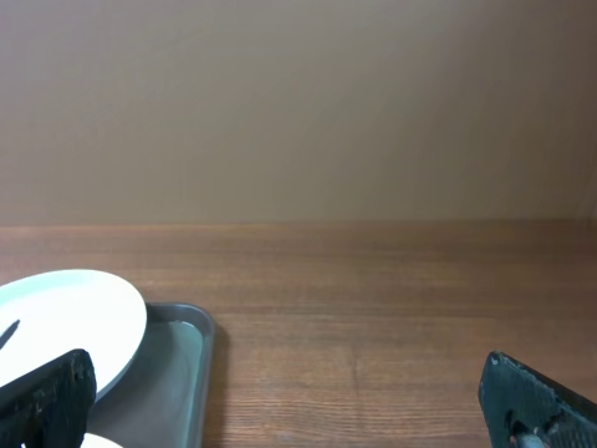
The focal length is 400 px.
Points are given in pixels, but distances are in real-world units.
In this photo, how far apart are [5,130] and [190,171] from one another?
0.259 metres

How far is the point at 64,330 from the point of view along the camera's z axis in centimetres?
37.8

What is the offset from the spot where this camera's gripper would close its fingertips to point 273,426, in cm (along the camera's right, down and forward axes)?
(-1.6, 11.7, 20.6)

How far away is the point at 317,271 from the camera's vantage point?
19.62 inches

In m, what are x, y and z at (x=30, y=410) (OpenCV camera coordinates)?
(-0.048, 0.034, 0.071)

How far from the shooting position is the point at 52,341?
1.197 ft

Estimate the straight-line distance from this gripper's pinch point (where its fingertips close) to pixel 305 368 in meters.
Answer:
0.275

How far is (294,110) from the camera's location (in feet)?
1.820

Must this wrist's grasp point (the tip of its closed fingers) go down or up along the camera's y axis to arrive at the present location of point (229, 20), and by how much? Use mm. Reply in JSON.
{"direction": "up", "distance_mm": 290}

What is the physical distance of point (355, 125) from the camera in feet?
1.864

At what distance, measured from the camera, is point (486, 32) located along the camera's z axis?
52.7cm

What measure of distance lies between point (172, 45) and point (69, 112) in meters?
0.173

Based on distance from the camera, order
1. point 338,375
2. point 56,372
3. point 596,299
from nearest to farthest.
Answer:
point 56,372 < point 338,375 < point 596,299

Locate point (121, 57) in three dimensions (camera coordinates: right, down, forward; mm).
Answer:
(-230, -216, 514)

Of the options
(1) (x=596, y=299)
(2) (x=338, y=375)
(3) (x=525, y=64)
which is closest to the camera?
(2) (x=338, y=375)

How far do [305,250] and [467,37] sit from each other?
35.0 cm

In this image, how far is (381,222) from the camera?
0.635 metres

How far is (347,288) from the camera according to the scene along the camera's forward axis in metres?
0.468

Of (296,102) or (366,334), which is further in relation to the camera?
(296,102)

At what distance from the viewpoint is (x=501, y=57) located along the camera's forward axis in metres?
0.542

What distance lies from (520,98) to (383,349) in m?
0.415

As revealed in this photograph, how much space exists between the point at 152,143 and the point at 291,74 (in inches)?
8.55

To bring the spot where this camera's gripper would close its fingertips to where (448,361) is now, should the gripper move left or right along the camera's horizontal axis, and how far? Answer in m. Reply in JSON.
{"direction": "right", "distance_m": 0.138}

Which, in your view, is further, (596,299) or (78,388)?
(596,299)

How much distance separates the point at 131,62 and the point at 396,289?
1.440 ft

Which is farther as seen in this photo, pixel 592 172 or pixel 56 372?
pixel 592 172

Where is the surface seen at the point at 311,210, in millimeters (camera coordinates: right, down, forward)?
(20, -20, 622)
